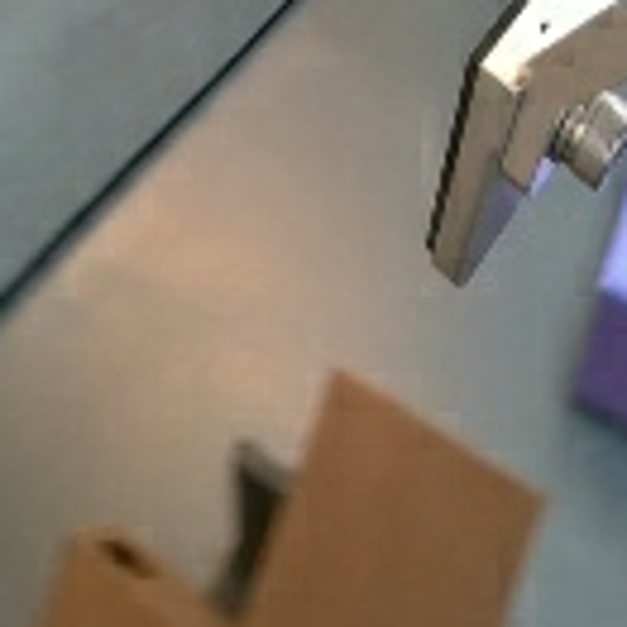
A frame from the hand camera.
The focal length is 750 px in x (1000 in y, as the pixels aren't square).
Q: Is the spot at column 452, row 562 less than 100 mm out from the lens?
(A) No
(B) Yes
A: (A)
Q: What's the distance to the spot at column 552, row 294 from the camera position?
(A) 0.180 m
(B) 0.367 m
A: (B)
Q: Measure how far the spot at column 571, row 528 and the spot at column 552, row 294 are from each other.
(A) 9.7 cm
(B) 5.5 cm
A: (A)
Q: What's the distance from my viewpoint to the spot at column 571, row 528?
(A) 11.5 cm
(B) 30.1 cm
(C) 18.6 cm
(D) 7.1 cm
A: (B)
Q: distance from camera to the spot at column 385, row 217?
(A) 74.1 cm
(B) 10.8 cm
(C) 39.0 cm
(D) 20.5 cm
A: (C)
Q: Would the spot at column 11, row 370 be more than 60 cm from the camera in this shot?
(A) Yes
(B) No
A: (B)
